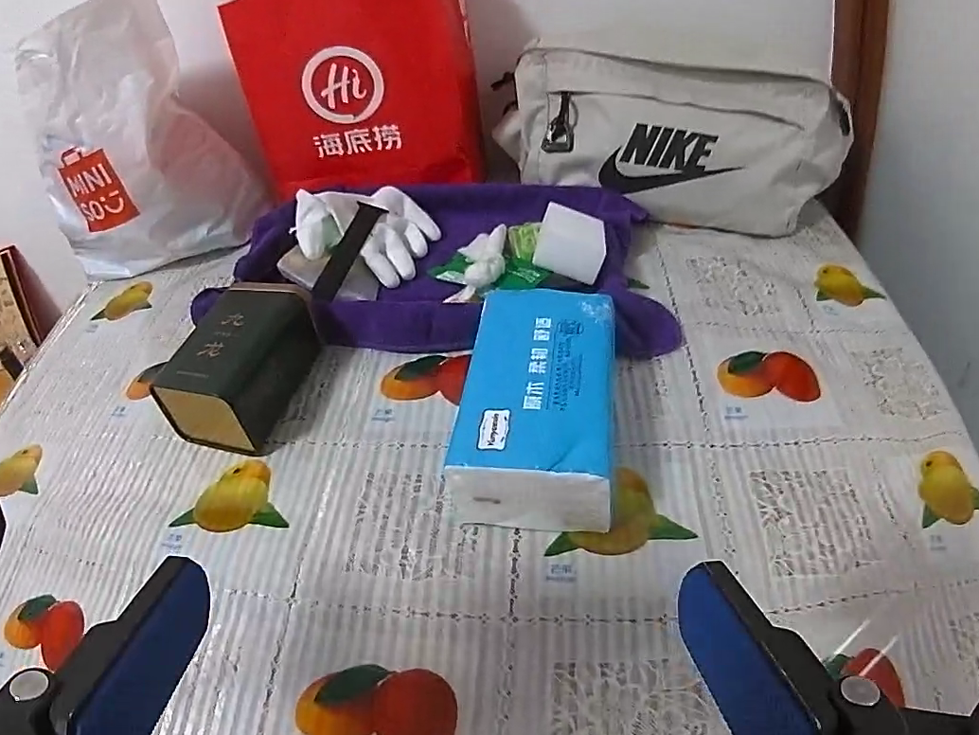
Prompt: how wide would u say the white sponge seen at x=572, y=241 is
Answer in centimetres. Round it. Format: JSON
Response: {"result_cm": 5}

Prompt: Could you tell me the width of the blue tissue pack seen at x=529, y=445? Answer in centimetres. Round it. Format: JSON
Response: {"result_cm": 8}

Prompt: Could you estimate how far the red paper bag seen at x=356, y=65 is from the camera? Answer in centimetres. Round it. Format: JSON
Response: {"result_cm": 50}

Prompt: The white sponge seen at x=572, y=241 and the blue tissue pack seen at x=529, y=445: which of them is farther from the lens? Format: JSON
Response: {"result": "white sponge"}

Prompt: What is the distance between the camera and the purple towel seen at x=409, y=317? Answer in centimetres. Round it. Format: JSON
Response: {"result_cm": 43}

